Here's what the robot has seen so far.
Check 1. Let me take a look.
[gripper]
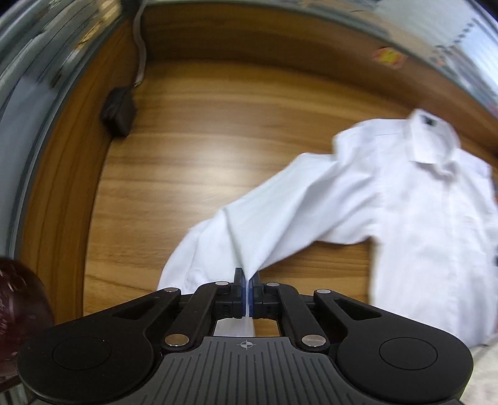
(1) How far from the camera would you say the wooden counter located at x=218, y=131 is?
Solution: ~31 centimetres
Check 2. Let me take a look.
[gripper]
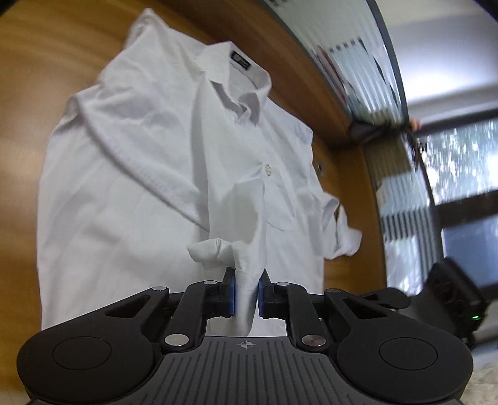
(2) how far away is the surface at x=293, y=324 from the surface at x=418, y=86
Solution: ~79 centimetres
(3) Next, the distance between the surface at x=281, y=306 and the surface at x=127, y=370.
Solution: ~7 centimetres
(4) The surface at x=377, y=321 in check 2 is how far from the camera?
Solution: ~6 centimetres
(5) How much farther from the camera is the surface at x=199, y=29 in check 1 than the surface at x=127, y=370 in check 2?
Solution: 24 centimetres
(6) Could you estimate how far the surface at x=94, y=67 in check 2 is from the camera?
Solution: ~16 centimetres
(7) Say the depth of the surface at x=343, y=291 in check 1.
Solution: ~27 centimetres
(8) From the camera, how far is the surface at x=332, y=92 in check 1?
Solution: ~37 centimetres
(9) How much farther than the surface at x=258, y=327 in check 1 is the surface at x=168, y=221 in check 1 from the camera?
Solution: ~4 centimetres
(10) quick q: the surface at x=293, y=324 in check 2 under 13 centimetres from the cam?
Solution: yep
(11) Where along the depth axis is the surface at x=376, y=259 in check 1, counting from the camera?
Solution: ~27 centimetres
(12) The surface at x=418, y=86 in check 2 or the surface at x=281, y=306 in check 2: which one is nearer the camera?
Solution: the surface at x=281, y=306 in check 2
